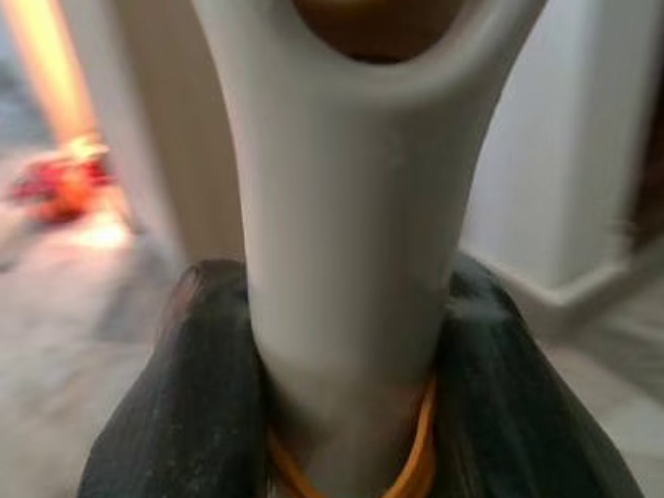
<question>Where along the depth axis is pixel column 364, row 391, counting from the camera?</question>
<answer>Roughly 70mm.</answer>
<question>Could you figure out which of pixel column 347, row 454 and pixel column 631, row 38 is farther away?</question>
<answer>Pixel column 631, row 38.</answer>
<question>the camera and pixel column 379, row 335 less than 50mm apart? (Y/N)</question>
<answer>N.</answer>
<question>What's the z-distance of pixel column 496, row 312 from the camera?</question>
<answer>Roughly 74mm.</answer>
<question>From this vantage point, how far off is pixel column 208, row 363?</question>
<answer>Roughly 66mm.</answer>
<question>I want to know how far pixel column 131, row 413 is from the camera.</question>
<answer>Roughly 63mm.</answer>
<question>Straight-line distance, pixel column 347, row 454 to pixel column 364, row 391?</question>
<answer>Roughly 9mm.</answer>
